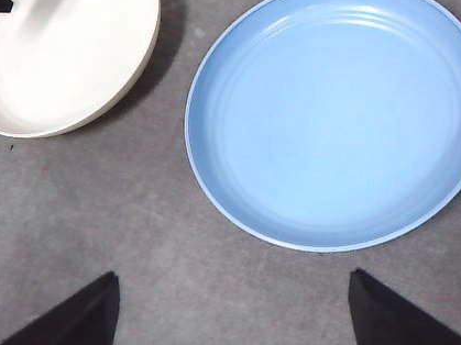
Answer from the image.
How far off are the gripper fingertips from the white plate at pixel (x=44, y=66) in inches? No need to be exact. 15
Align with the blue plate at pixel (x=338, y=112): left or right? right
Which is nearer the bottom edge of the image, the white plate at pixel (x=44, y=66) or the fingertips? the fingertips
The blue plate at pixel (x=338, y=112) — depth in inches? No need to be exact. 14
